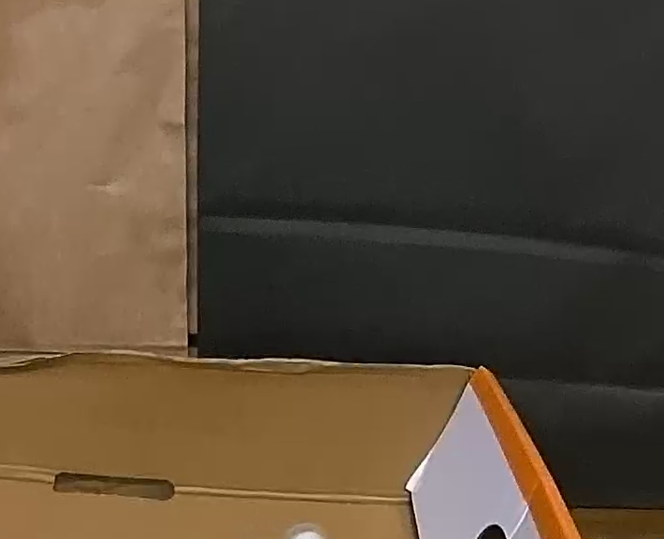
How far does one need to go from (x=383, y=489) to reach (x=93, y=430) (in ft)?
0.452

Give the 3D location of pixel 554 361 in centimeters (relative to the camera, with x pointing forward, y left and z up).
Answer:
(30.3, -10.2, -3.9)

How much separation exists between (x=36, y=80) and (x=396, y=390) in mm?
236

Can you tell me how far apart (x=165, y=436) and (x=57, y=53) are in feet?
0.660

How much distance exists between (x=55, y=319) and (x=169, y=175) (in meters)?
0.097

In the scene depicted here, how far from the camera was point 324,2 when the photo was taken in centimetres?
27.3

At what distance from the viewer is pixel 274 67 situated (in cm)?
28.0

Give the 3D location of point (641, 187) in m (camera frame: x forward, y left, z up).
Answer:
(0.283, -0.136, 0.040)

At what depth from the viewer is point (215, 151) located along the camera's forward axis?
28.8cm

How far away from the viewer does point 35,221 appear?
13.22 inches

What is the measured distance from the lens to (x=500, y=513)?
222 millimetres

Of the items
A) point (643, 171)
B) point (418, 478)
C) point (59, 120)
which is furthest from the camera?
point (59, 120)

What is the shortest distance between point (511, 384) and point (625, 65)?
151 millimetres

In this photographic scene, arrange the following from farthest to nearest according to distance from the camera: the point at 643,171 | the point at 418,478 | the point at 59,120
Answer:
the point at 59,120 > the point at 418,478 > the point at 643,171

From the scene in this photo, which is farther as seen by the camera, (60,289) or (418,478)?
(60,289)

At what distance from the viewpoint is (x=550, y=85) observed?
0.906 ft

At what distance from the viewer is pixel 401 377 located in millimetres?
292

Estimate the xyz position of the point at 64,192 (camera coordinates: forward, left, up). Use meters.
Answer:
(0.334, 0.134, 0.042)

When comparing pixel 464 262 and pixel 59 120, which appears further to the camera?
pixel 59 120

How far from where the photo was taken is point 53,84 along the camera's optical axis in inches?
12.92

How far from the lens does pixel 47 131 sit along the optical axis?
1.086 ft

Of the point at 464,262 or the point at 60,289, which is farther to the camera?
the point at 60,289

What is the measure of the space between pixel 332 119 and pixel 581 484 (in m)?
0.207
